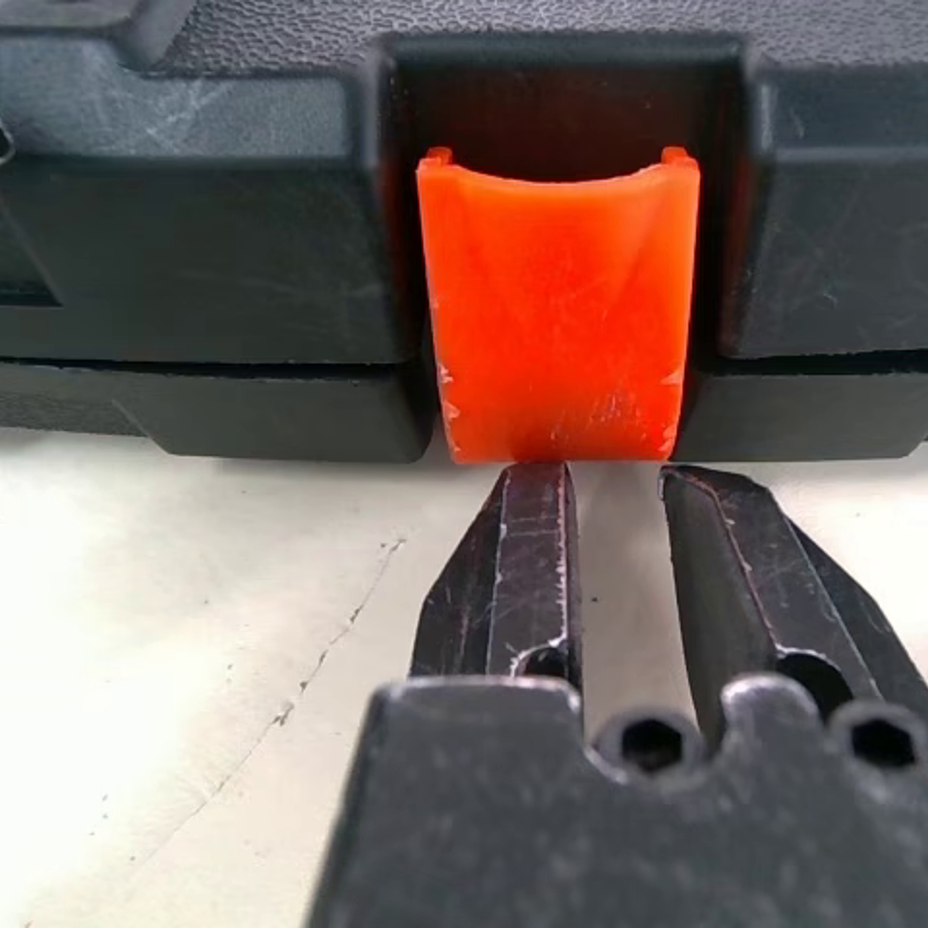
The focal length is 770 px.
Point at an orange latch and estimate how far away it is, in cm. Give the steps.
Pixel: (555, 310)
Endpoints: (430, 305), (691, 305)
Span in the image = 691 - 430 = 261 px
Actual span: about 2.6 cm
Depth = focal length * actual span / span in the image = 770 * 2.6 / 261 = 7.7 cm
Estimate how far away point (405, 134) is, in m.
0.071
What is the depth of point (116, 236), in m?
0.070
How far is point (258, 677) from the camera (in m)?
0.107
